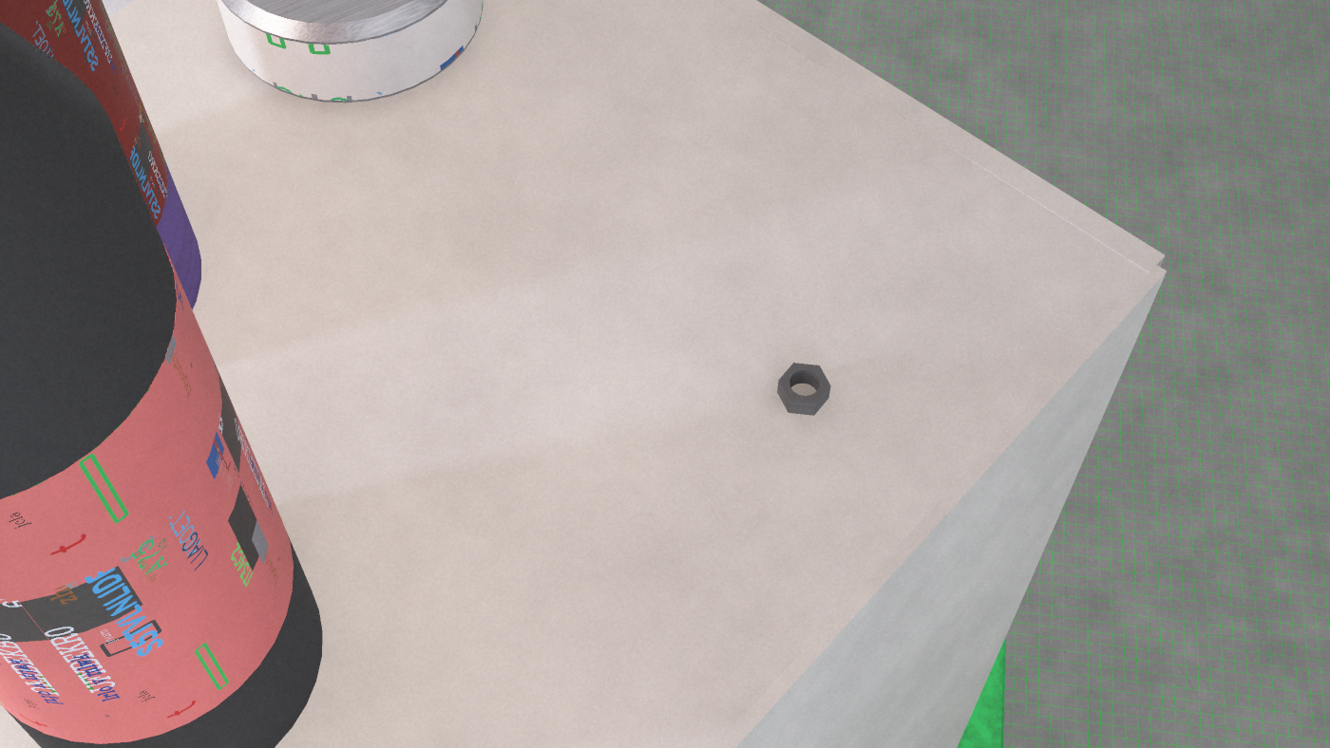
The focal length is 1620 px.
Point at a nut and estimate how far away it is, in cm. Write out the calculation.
Position in the image: (804, 377)
Edge pixels: (778, 386), (829, 392)
Apparent size = sqrt((829 - 778)**2 + (392 - 386)**2) = 51 px
True size ~ 1.4 cm
Distance = focal length * true size / apparent size = 1620 * 1.4 / 51 = 44.5 cm
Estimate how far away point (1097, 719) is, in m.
1.77
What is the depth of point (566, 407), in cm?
45.8
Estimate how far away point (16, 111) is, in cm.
24.4
